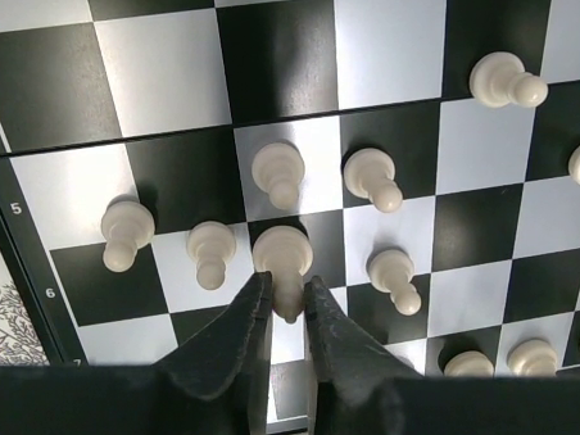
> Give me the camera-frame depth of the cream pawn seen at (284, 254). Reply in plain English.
In camera coordinates, the cream pawn seen at (284, 254) has a depth of 15.7 cm.
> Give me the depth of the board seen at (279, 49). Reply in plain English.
In camera coordinates, the board seen at (279, 49) has a depth of 13.8 cm.
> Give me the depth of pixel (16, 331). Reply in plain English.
In camera coordinates, pixel (16, 331) has a depth of 19.0 cm.
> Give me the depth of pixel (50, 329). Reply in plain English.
In camera coordinates, pixel (50, 329) has a depth of 17.2 cm.
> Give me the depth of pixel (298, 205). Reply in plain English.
In camera coordinates, pixel (298, 205) has a depth of 16.2 cm.
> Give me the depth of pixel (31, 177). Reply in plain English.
In camera coordinates, pixel (31, 177) has a depth of 14.6 cm.
